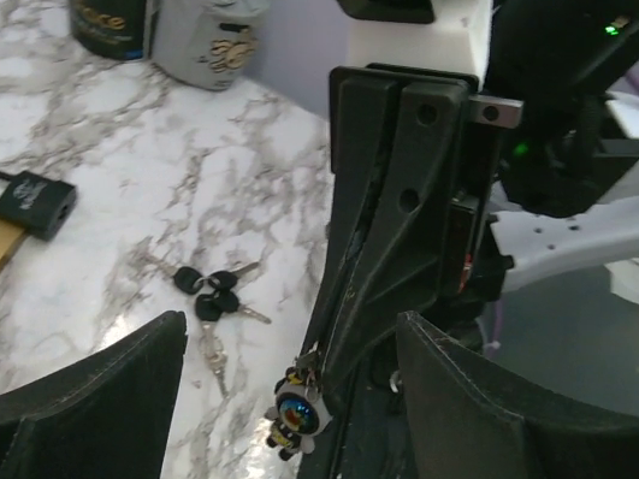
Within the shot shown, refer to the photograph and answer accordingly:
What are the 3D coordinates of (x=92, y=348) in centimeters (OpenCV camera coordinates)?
(-18.9, 9.0, 38.1)

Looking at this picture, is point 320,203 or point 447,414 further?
point 320,203

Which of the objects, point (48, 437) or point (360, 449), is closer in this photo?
point (48, 437)

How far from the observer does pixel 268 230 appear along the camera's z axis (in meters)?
0.525

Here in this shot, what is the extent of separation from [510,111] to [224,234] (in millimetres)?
362

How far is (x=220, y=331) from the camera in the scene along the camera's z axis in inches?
17.13

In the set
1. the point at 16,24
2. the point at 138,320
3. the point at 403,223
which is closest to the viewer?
the point at 403,223

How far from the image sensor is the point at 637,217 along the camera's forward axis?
40.2 centimetres

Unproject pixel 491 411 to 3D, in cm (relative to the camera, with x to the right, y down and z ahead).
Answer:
(2.7, 2.7, 7.2)

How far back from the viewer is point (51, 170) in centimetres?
45.6

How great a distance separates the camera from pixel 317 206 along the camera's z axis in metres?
0.575

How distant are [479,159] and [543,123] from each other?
9.7cm

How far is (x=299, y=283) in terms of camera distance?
1.646ft

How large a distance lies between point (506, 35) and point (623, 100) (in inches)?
5.49

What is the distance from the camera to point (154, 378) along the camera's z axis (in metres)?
0.114

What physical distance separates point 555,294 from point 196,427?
0.523 meters

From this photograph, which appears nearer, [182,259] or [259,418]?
[259,418]

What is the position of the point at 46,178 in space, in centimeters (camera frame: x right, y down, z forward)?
(-24.7, -5.5, 42.1)

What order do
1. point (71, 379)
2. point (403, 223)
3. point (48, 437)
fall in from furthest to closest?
point (403, 223) > point (71, 379) > point (48, 437)

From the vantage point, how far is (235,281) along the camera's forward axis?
1.508ft

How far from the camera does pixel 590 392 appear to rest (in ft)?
1.913

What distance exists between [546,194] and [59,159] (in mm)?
439

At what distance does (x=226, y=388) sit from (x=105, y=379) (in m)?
0.337
